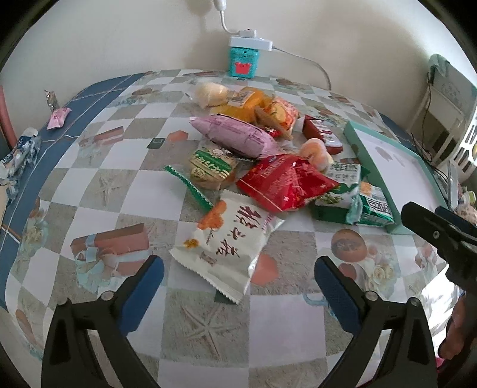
[INFO] the white snack packet located at x=227, y=241 width, estimated: 55 millimeters
[INFO] nearer to lens (the red pack located at x=285, y=182 / the pink packet located at x=242, y=138): the red pack
[INFO] deeper object, the teal box located at x=244, y=59 vs the white snack packet located at x=227, y=241: the teal box
